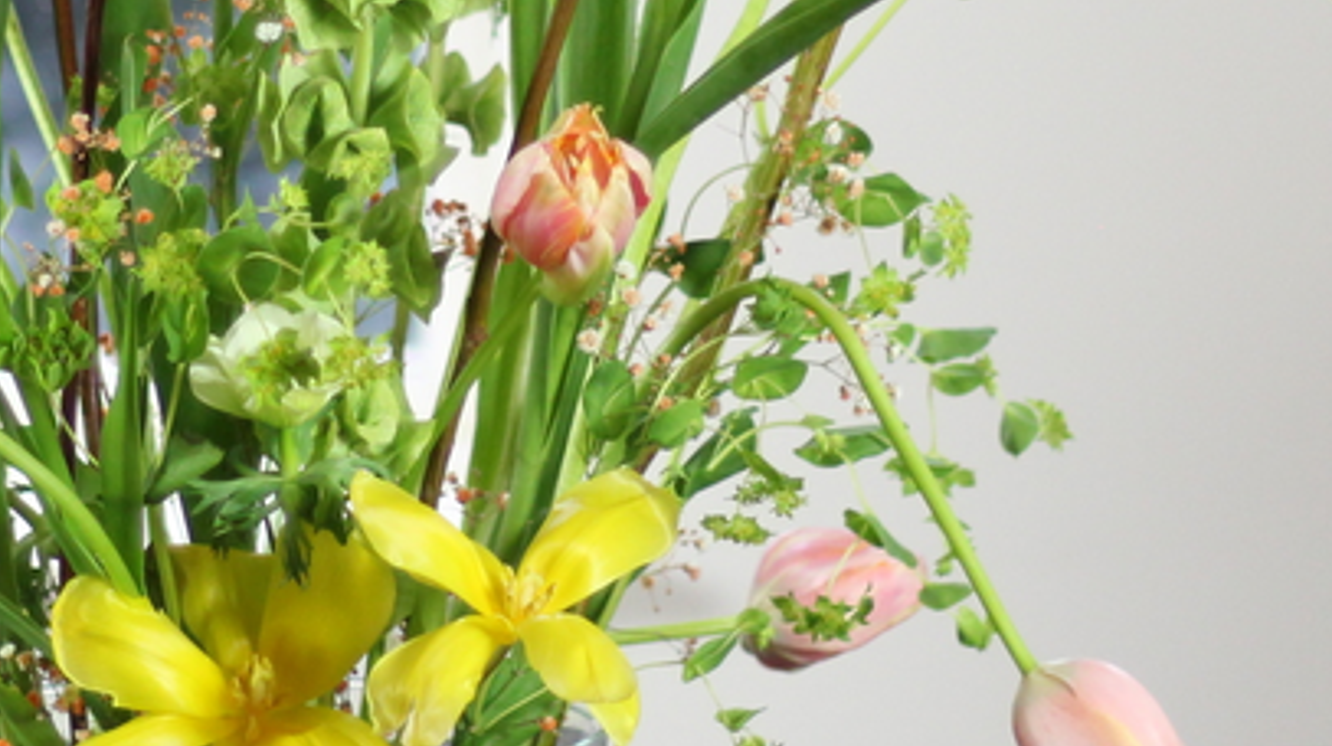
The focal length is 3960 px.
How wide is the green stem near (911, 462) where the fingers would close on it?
0.6cm
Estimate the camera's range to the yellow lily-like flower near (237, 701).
107.6cm
